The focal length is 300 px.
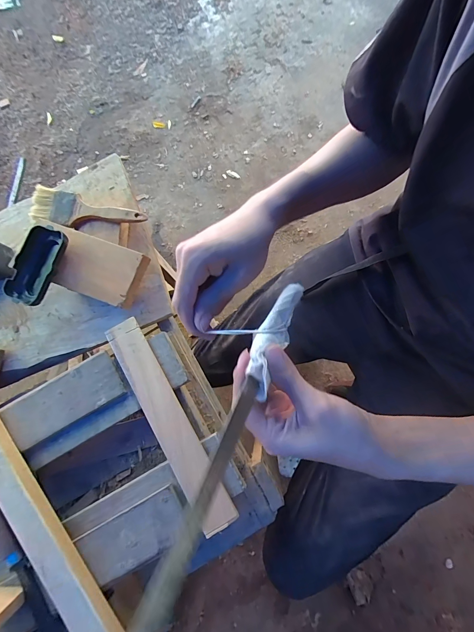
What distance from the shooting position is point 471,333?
1.122 ft

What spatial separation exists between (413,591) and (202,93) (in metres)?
1.981

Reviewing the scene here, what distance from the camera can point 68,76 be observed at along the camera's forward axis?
1.326 meters

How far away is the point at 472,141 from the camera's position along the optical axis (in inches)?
9.63

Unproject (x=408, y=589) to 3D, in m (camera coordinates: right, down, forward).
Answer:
(0.537, 0.855, 0.904)

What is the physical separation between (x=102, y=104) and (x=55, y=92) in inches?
8.14

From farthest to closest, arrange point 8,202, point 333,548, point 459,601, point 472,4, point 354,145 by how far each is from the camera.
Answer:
point 8,202 > point 459,601 > point 333,548 > point 354,145 > point 472,4

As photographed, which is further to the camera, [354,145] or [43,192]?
[43,192]

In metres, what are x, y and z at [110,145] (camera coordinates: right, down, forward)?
(-0.526, -0.709, 1.280)

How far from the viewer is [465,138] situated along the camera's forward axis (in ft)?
0.810

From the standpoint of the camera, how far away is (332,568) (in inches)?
16.63

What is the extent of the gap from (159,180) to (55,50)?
0.763 m

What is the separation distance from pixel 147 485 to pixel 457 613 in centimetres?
115.1

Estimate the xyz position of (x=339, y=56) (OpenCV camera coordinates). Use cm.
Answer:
(43.9, -110.4, 128.8)

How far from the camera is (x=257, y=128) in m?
1.256

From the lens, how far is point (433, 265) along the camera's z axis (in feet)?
1.145

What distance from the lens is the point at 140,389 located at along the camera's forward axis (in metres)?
0.412

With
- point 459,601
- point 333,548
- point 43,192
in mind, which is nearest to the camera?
point 333,548

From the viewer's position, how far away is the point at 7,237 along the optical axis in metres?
0.518

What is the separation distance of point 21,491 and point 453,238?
578mm

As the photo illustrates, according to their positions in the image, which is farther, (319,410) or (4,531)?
(4,531)

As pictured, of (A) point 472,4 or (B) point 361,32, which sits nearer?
(A) point 472,4

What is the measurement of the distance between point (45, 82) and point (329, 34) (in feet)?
4.048
